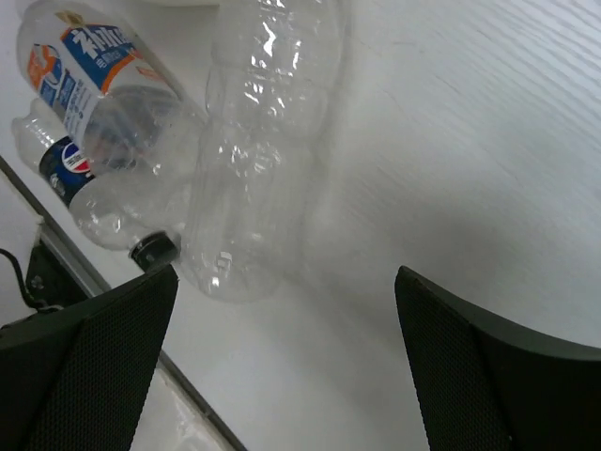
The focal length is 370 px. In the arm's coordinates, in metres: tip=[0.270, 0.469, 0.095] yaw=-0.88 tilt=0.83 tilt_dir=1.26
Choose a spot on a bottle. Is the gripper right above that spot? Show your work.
Bottle: pixel (276, 49)
Going straight down, the gripper lands at: (357, 235)
Offset right in the picture ~ -0.053 m
Offset up in the picture ~ 0.106 m
Picture right, in the arm's axes = (cos(yaw), sin(yaw)) = (cos(-0.88), sin(-0.88)) = (0.637, -0.771)
Picture up, in the arm's axes = (-sin(yaw), cos(yaw)) = (0.771, 0.637)
Move = offset right * picture right + offset up * picture up = -0.053 * (0.637, -0.771) + 0.106 * (0.771, 0.637) = (0.048, 0.108) m
Goal = tip + move = (0.270, 0.469) + (0.048, 0.108) = (0.318, 0.577) m
Distance to move = sqrt(0.048**2 + 0.108**2) = 0.118 m
Lined up (within 0.02 m)? 0.118 >= 0.02, so no
